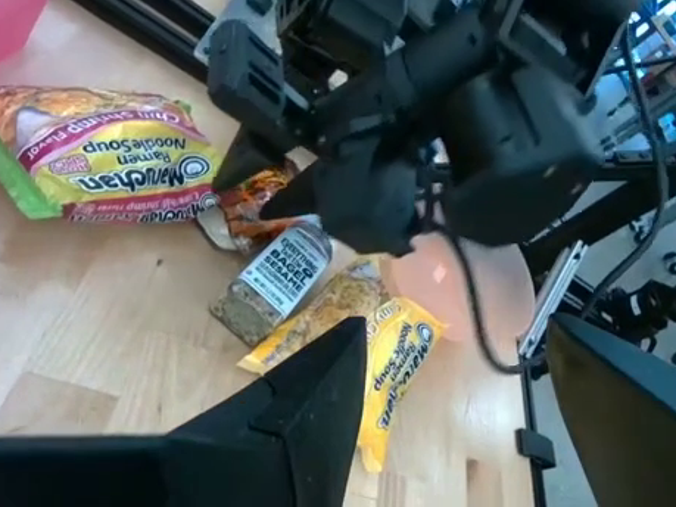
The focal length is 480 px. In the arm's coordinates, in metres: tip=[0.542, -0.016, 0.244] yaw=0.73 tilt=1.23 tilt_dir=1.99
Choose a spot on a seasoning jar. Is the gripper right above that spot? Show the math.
Seasoning jar: at (274, 277)
Going straight down, the gripper lands: below the picture
Offset right in the picture ≈ 0.024 m
Offset up in the picture ≈ 0.150 m
Picture right, in the arm's axes = (cos(yaw), sin(yaw)) = (cos(0.73), sin(0.73)) = (0.745, 0.667)
Picture up, in the arm's axes = (-sin(yaw), cos(yaw)) = (-0.667, 0.745)
Move = offset right × picture right + offset up × picture up = 0.024 × (0.745, 0.667) + 0.150 × (-0.667, 0.745) = (-0.082, 0.128) m
Target = tip + move = (0.542, -0.016) + (-0.082, 0.128) = (0.460, 0.112) m
Distance to move = √((-0.082)² + 0.128²) = 0.152 m
Lined up (within 0.02 m)? 0.152 ≥ 0.02, so no
